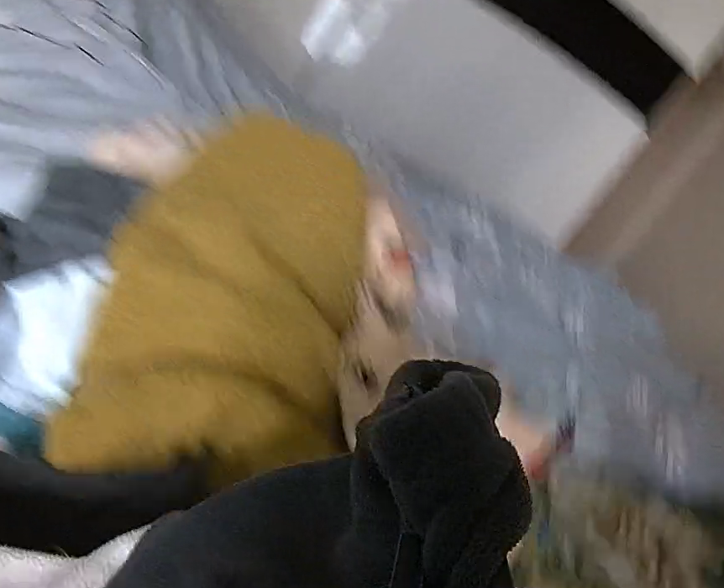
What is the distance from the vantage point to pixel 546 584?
35.8 cm

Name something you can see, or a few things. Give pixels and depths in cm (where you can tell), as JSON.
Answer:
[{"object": "mustard knit sweater", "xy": [234, 309], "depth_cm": 33.3}, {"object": "black fleece garment", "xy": [268, 578]}, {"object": "pale blue floral quilt", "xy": [15, 49]}]

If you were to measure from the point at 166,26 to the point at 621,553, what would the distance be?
3.255ft

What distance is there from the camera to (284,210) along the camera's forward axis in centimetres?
38.6

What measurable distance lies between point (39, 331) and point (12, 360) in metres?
0.029

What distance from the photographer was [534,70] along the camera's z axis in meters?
1.415

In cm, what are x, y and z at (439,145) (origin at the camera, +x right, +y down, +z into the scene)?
(22.3, -46.5, 154.4)

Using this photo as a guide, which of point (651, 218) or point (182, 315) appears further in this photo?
point (651, 218)

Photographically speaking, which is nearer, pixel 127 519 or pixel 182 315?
pixel 127 519

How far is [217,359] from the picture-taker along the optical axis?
311mm

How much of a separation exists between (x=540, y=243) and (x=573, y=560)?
2.969 feet

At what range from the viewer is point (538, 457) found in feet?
1.157

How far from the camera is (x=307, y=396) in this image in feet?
1.093

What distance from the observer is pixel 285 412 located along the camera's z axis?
1.029 ft

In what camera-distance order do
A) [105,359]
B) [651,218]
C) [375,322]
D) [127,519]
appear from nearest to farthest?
1. [127,519]
2. [105,359]
3. [375,322]
4. [651,218]

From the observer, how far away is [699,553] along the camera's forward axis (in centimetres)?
50.1

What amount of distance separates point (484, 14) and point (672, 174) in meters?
2.244

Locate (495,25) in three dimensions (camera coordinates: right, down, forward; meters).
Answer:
(0.351, -0.819, 1.353)
